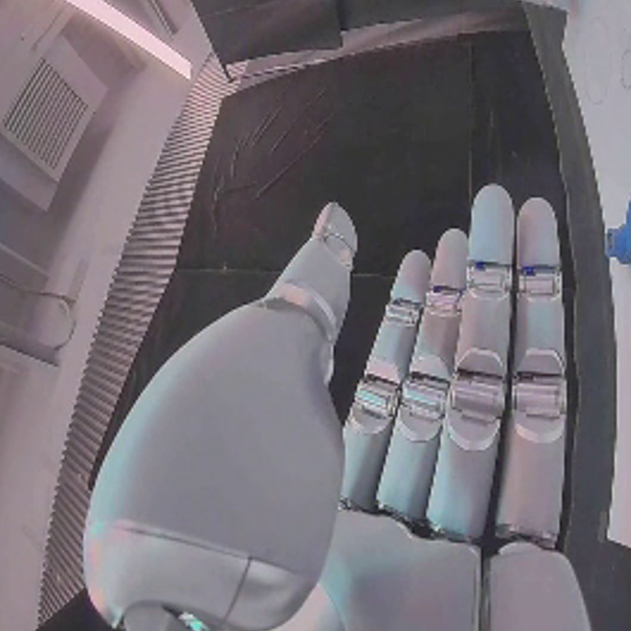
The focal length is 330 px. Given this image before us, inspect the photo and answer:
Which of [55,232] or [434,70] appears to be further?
[55,232]

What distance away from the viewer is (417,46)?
37.88 inches

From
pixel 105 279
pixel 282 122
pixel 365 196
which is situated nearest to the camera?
pixel 365 196

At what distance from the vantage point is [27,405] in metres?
1.33

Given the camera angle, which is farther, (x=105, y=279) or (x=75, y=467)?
(x=105, y=279)

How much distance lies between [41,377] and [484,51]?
2.34 meters

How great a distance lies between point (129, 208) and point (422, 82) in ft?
4.88

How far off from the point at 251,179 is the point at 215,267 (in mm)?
293

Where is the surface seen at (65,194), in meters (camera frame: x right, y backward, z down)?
(-1.633, -1.674, -0.648)

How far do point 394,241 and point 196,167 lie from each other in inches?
39.32

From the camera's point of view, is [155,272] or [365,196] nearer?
[365,196]

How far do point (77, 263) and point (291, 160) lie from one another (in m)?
1.41

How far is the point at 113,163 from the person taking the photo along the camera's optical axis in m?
1.78

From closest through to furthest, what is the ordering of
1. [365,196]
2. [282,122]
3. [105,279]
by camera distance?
[365,196] < [282,122] < [105,279]

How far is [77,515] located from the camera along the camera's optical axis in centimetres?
104.7

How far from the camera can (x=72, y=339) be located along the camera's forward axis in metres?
1.40

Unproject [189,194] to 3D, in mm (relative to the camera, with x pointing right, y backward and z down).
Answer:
(-549, -1300, -427)

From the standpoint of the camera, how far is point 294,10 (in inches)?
41.83

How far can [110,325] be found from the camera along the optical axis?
4.335 feet

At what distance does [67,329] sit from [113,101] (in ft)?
4.65

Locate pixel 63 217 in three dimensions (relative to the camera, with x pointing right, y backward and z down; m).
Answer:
(-1.631, -1.668, -0.517)

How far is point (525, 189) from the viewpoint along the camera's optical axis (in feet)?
2.15

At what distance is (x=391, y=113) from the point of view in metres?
0.92
